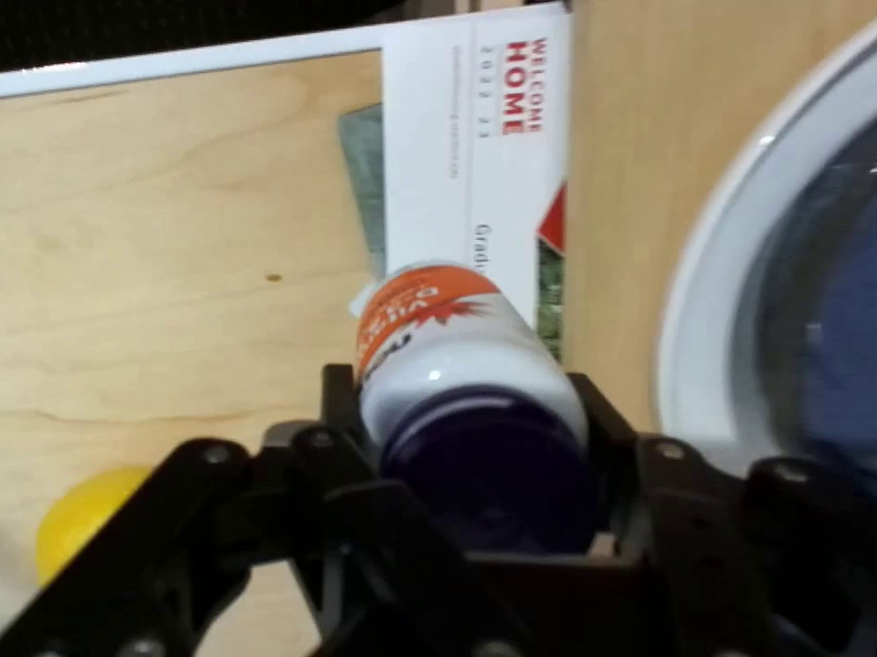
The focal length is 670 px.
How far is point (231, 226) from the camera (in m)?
0.287
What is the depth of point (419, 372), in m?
0.143
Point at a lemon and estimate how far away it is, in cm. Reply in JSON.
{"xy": [88, 505], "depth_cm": 30.0}
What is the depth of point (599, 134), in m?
0.247
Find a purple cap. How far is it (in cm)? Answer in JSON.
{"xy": [485, 454], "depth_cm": 13.0}
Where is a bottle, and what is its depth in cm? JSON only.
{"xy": [473, 413], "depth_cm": 13.0}
